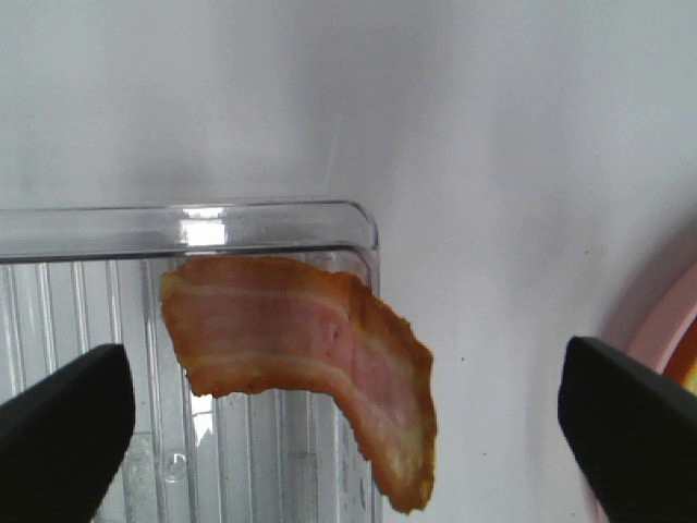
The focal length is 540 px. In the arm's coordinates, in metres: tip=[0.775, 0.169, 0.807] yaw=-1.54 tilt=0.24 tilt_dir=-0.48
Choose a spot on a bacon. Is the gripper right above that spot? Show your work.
Bacon: at (305, 349)
Where the gripper would land: (321, 305)
Error right in the image ≈ -0.006 m
Error up in the image ≈ -0.017 m
Image right, in the arm's axes = (cos(yaw), sin(yaw)) = (cos(-1.54), sin(-1.54)) = (0.031, -1.000)
Image up, in the arm's axes = (-sin(yaw), cos(yaw)) = (1.000, 0.031)
Move = error right × image right + error up × image up = -0.006 × (0.031, -1.000) + (-0.017) × (1.000, 0.031) = (-0.017, 0.005) m
Target = tip + move = (0.775, 0.169) + (-0.017, 0.005) = (0.758, 0.174) m
Length of the move = √((-0.017)² + 0.005²) = 0.018 m
Lined up (within 0.02 m)? 0.018 < 0.02, so yes
